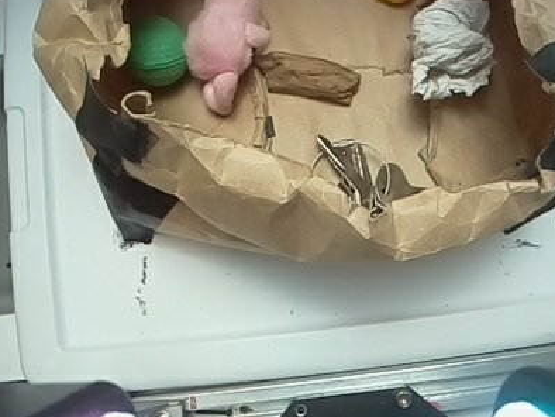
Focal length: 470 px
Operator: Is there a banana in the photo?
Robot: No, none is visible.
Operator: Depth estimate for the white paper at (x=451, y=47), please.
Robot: Around 26.2 centimeters
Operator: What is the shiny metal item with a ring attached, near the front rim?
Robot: A bunch of keys
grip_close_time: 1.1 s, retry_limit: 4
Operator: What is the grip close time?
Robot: 1.1 s
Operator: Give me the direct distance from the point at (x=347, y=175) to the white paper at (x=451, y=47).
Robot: Around 9.4 centimeters
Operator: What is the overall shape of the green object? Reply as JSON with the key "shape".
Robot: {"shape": "round"}
